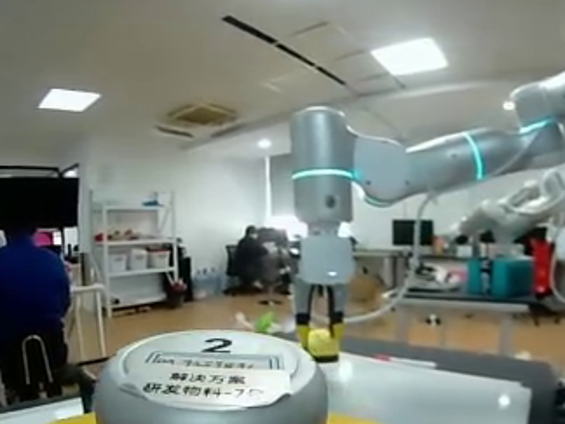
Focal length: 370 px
What's the depth of the spot at <39, 314> in this frame?
a) 62 centimeters b) 281 centimeters c) 132 centimeters
=> c
If I drew a straight line from the spot at <428, 250> to the spot at <39, 314>, how long would it be?
a) 708 centimeters b) 311 centimeters c) 469 centimeters
=> c
whats closer to the camera the spot at <433, 88> or the spot at <428, 250>
a) the spot at <433, 88> b) the spot at <428, 250>
=> a
